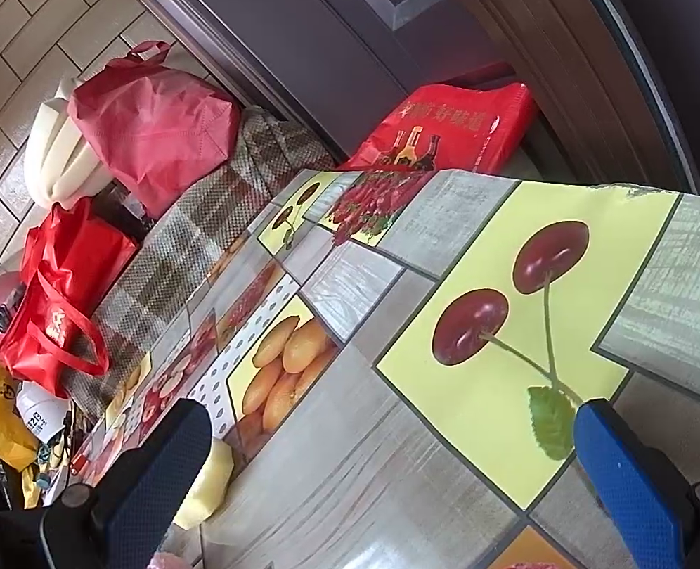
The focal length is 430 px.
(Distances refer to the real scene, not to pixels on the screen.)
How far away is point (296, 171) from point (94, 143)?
1.268 feet

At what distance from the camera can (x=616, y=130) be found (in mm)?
275

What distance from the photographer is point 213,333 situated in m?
0.460

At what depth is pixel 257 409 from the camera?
0.913ft

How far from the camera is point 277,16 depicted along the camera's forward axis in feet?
2.187

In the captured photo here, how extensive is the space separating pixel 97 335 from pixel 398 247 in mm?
670

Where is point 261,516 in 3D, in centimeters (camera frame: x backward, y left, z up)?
(-19.8, 4.8, -11.9)

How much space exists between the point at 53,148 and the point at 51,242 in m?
0.190

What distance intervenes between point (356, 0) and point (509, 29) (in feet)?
1.515

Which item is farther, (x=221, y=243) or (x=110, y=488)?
(x=221, y=243)

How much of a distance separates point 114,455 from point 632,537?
1.887 ft

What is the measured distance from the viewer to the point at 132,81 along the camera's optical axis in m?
0.692

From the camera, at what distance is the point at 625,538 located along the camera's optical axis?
6.6 cm

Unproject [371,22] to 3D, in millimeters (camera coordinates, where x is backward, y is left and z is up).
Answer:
(-650, -28, 449)

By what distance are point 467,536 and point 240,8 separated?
0.811m

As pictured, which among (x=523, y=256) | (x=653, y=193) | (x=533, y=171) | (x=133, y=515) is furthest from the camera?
(x=533, y=171)

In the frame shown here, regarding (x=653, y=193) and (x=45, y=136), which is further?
(x=45, y=136)

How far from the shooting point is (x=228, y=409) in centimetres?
31.4

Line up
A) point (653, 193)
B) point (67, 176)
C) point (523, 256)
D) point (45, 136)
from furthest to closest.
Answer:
point (67, 176), point (45, 136), point (523, 256), point (653, 193)

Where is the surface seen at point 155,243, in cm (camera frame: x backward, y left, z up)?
(-74.1, 35.9, 7.3)

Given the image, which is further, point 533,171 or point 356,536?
point 533,171

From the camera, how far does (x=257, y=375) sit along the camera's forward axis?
31.0 cm

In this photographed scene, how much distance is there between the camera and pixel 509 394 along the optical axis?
13.9 centimetres
